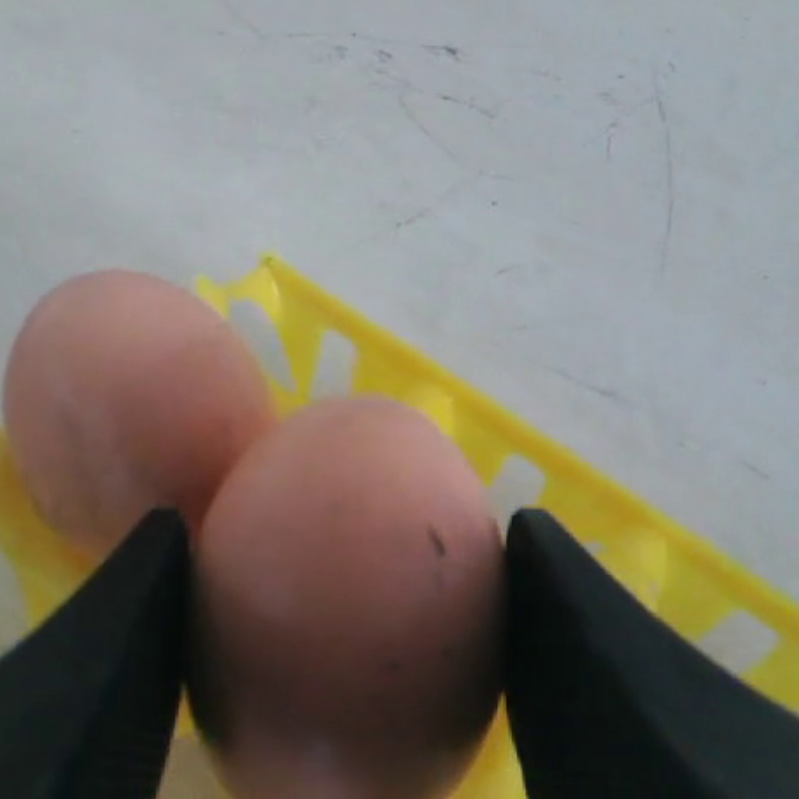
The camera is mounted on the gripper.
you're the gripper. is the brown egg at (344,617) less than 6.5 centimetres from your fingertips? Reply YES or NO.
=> YES
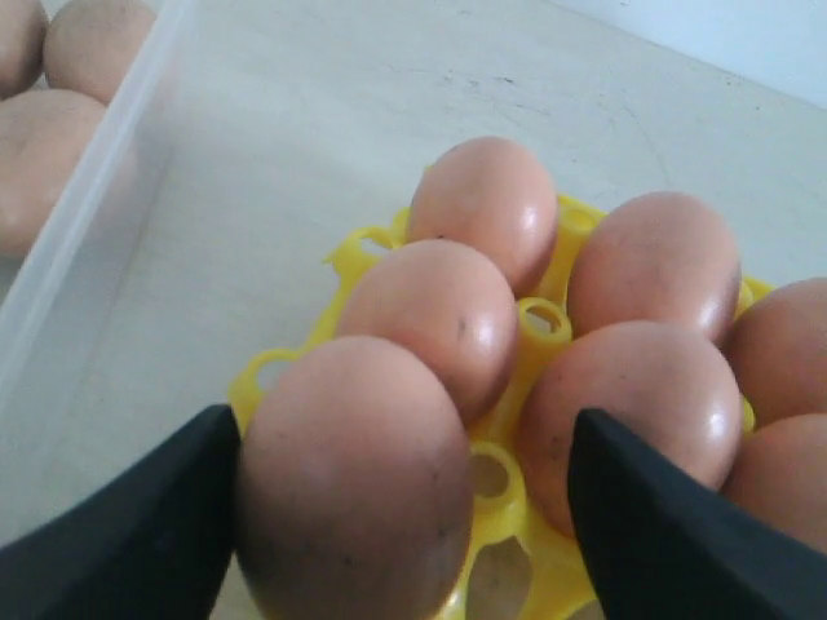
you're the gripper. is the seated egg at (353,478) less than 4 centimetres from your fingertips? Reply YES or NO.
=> YES
